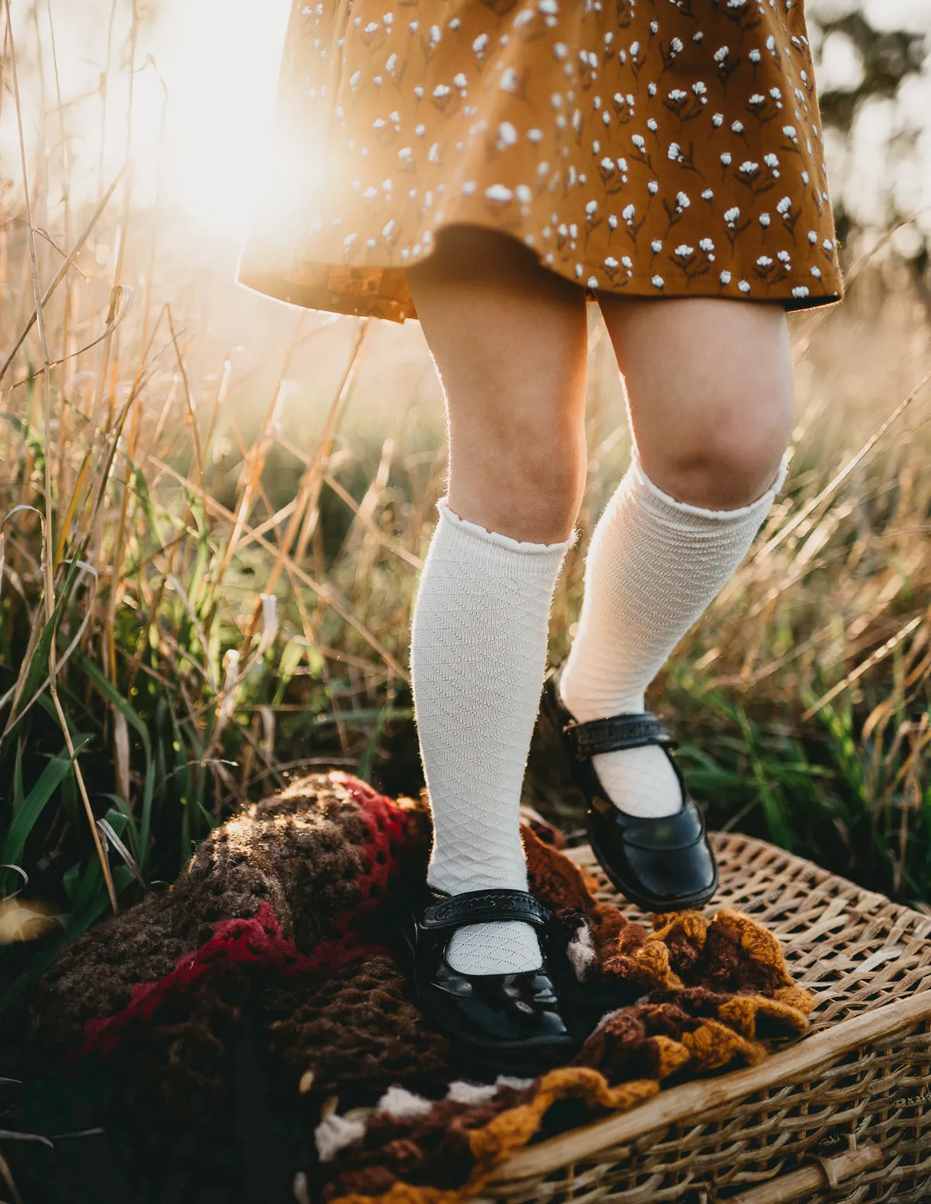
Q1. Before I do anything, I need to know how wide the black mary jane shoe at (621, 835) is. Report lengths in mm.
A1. ~62 mm

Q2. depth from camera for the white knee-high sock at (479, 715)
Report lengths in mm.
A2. ~569 mm

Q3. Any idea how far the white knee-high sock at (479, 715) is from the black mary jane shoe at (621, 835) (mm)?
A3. ~153 mm

